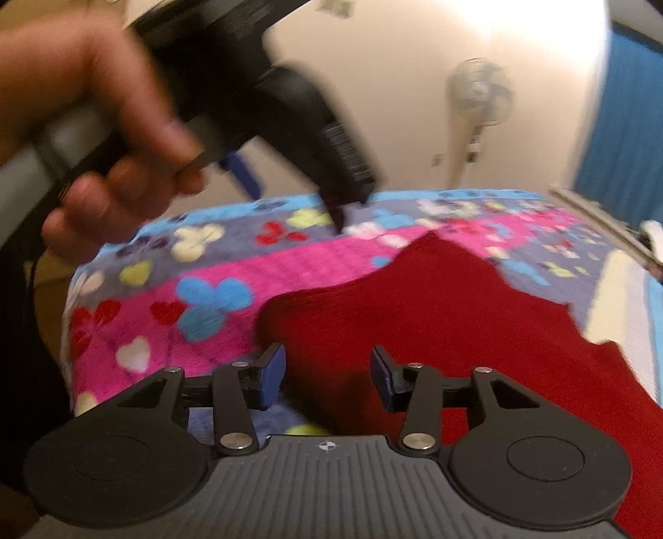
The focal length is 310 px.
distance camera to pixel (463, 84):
1.53 meters.
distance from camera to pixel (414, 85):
1.47 meters.
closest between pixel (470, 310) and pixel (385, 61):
Pixel (470, 310).
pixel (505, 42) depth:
1.44 meters.
